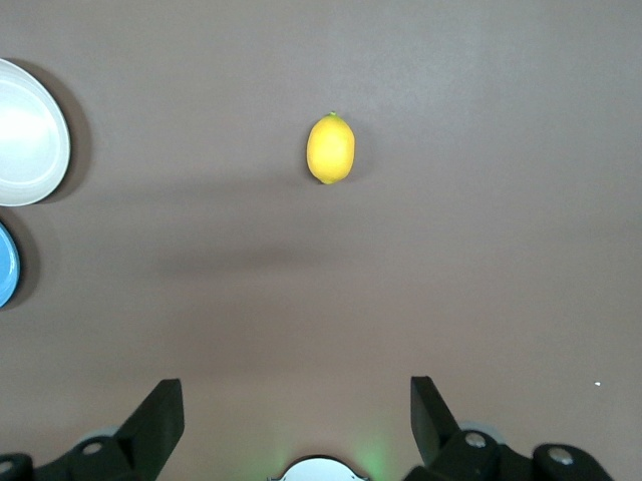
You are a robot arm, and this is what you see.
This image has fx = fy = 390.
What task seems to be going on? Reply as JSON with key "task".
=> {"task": "possibly picking up the fruit, though nothing is being gripped yet"}
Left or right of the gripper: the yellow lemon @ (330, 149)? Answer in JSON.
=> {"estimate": "right"}
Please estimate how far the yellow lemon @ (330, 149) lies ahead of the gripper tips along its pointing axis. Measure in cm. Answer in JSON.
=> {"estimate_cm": 34.4}
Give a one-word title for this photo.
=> Tabletop
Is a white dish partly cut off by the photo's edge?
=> Yes, at the left edge.
